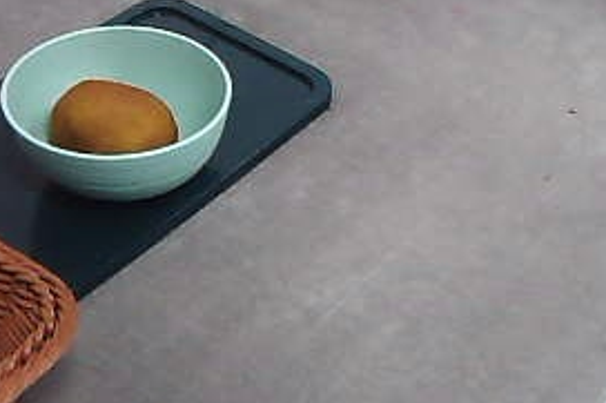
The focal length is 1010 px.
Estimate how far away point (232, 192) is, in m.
0.591
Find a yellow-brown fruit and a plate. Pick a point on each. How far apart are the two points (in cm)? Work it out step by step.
Yellow-brown fruit: pixel (114, 114), depth ≈ 55.3 cm
Plate: pixel (261, 101), depth ≈ 65.0 cm
Offset in the image plane ≈ 6.6 cm
Depth offset = 65.0 - 55.3 = 9.7 cm
Total distance = √(offset in the image plane² + depth offset²) = √(6.6² + 9.7²) = 11.7 cm
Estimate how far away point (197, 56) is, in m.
0.598
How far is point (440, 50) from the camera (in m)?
0.720
